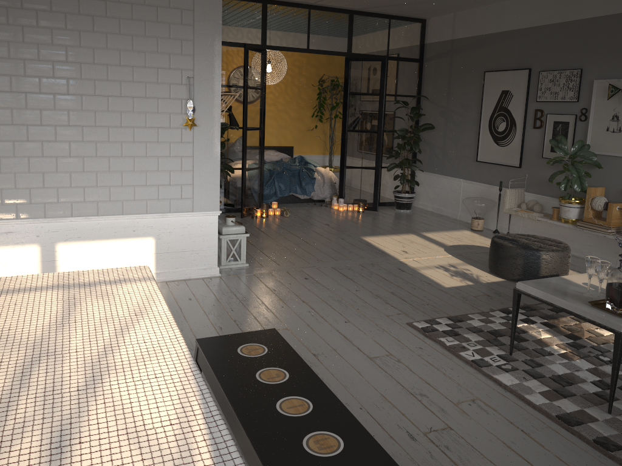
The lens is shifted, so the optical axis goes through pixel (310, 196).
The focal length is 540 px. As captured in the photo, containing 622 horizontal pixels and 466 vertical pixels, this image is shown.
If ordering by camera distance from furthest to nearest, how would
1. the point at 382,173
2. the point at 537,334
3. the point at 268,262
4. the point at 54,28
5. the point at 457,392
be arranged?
1. the point at 382,173
2. the point at 268,262
3. the point at 54,28
4. the point at 537,334
5. the point at 457,392

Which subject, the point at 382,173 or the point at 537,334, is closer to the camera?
the point at 537,334

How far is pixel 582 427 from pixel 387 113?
6368 millimetres

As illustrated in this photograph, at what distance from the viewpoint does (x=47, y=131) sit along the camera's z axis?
4.09 metres

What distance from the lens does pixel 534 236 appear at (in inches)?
212

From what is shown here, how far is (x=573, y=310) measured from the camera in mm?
2974

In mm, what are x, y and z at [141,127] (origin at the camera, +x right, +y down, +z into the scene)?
(-1376, -559, 4372)

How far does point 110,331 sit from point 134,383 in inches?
14.3

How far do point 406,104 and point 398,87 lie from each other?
581 millimetres

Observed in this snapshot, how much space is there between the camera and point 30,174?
409cm

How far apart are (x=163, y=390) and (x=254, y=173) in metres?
6.25

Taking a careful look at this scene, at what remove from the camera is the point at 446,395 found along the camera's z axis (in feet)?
9.65

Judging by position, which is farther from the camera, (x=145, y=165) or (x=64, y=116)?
(x=145, y=165)

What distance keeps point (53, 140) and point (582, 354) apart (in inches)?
159

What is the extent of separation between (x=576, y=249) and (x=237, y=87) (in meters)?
4.76

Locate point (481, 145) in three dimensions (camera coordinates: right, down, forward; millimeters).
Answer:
(2363, -697, 7426)

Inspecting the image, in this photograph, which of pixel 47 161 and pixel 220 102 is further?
pixel 220 102

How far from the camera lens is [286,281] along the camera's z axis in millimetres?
4776

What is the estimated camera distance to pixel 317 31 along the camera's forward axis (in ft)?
25.7

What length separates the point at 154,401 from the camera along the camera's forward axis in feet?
4.39

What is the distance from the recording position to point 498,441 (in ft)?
8.34

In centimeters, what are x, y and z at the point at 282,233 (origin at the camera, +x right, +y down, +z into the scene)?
(-35, 45, 660)

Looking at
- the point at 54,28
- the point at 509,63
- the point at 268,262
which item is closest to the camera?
the point at 54,28
